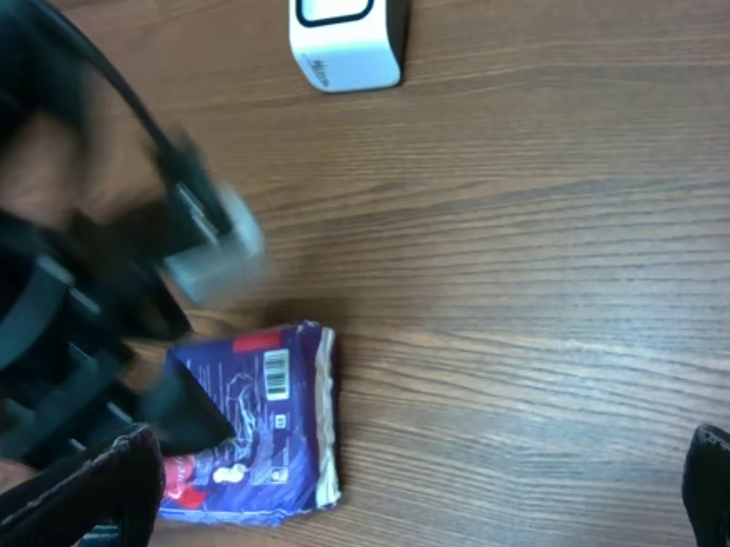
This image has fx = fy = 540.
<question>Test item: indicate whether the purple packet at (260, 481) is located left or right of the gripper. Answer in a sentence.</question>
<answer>Relative to the gripper, the purple packet at (260, 481) is on the left.</answer>
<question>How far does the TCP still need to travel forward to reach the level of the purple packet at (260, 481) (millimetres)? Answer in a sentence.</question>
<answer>For the fingertips to be even with the purple packet at (260, 481), the arm must advance 182 millimetres.</answer>
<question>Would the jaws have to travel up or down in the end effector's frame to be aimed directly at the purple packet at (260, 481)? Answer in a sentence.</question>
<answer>In gripper coordinates, the vertical direction toward the purple packet at (260, 481) is down.</answer>
